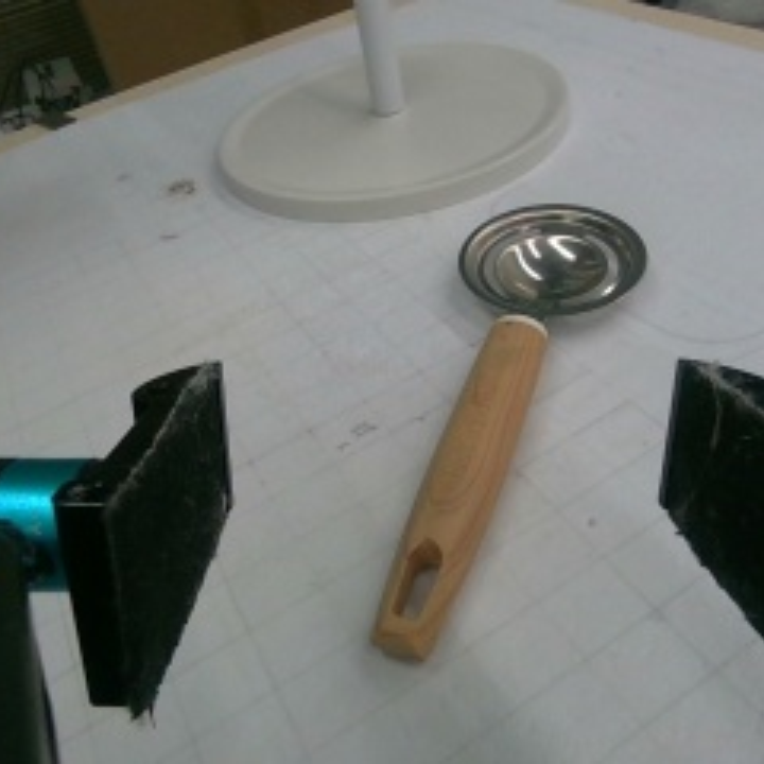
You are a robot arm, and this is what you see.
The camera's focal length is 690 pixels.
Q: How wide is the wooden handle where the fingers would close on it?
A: about 0.020 m
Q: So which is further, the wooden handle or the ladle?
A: the ladle
